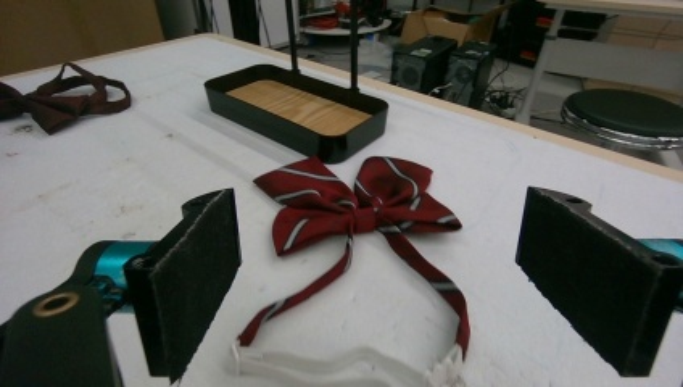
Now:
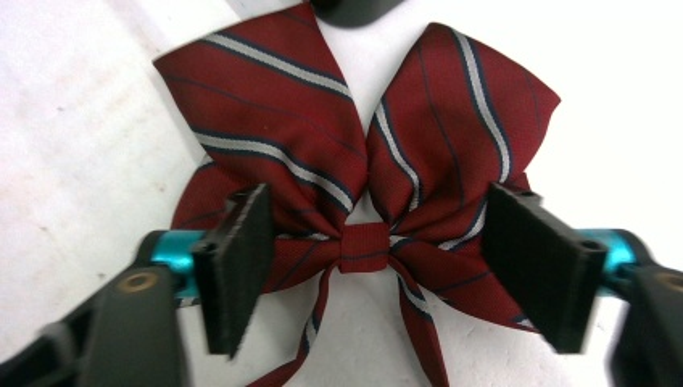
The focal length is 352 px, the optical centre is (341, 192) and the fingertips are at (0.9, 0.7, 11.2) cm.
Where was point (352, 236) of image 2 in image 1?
[358, 211]
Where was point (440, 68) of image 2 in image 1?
[377, 166]
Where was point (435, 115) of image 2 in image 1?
[380, 179]
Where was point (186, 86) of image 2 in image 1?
[269, 184]
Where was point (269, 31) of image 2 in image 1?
[301, 166]
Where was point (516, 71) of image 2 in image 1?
[410, 163]
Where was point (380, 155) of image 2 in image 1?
[360, 193]
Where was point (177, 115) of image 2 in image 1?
[264, 198]
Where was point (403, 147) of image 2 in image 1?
[369, 190]
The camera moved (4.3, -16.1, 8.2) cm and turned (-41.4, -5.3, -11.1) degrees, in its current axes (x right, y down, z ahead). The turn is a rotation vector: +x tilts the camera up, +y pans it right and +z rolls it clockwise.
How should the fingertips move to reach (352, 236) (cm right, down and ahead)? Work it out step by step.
In image 1: (358, 211)
Lens distortion: small
Without the rotation = (358, 211) rotated by (41.4, 5.3, 11.1) degrees = (427, -77)
Disparity in y = -77 − 236 = -313 px
Pixels from centre = -77 − 192 = -269 px
Depth = (focal length × move down − pixels from centre × move ahead) ÷ disparity = (352 × (-16.1) − (-269) × 8.2) ÷ (-313) = (-5667.2 − (-2205.8)) ÷ (-313) = -3461.4 ÷ (-313) = 11.1 cm
Right of the camera = (x − centre x) × depth ÷ focal length = (352 − 341) × 11.1 ÷ 352 = 0.3 cm
Down from the camera = (y − centre y) × depth ÷ focal length = (236 − 192) × 11.1 ÷ 352 = 1.4 cm
Offset = (right, down, depth) − fingertips = (0.3, 1.4, 11.1) − (0.9, 0.7, 11.2) = (-0.6, 0.7, -0.1) cm
Between the fingers? yes
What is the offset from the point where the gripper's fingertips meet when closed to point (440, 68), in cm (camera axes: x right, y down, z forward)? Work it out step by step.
In image 1: (377, 166)
Lens distortion: small
Without the rotation = (377, 166) rotated by (41.4, 5.3, 11.1) degrees = (473, -152)
Disparity in y = -152 − 68 = -220 px
Pixels from centre = -152 − 192 = -344 px
Depth = (focal length × move down − pixels from centre × move ahead) ÷ disparity = (352 × (-16.1) − (-344) × 8.2) ÷ (-220) = (-5667.2 − (-2820.8)) ÷ (-220) = -2846.4 ÷ (-220) = 12.9 cm
Right of the camera = (x − centre x) × depth ÷ focal length = (440 − 341) × 12.9 ÷ 352 = 3.6 cm
Down from the camera = (y − centre y) × depth ÷ focal length = (68 − 192) × 12.9 ÷ 352 = -4.5 cm
Offset = (right, down, depth) − fingertips = (3.6, -4.5, 12.9) − (0.9, 0.7, 11.2) = (2.7, -5.2, 1.7) cm
Between the fingers? no
